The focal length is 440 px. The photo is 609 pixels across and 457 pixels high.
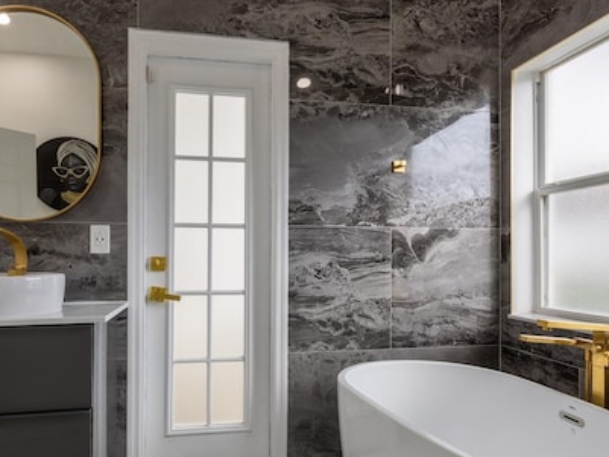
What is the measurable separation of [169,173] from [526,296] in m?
1.83

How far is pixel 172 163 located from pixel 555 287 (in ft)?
6.25

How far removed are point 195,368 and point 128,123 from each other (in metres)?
1.15

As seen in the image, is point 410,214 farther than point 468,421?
Yes

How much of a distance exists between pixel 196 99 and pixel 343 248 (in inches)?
38.9

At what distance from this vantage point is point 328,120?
2.16 metres

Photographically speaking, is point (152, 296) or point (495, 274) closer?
point (152, 296)

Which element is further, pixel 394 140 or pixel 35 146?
pixel 394 140

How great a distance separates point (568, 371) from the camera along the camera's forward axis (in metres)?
1.89

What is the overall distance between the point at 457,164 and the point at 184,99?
139 cm

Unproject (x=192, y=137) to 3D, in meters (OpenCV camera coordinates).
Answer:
(-0.53, -0.42, 2.08)

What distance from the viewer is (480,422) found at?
180 centimetres

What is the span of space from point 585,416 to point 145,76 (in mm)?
2145

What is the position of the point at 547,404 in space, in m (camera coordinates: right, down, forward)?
(0.88, 0.65, 1.62)

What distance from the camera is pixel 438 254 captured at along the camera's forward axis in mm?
2258

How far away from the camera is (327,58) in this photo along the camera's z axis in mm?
2174

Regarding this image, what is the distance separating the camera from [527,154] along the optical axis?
2.29m

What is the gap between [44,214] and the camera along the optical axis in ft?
6.00

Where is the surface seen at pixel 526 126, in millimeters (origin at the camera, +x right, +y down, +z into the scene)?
(1098, -500, 2296)

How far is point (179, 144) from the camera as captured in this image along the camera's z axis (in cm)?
207

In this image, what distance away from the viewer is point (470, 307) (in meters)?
2.29
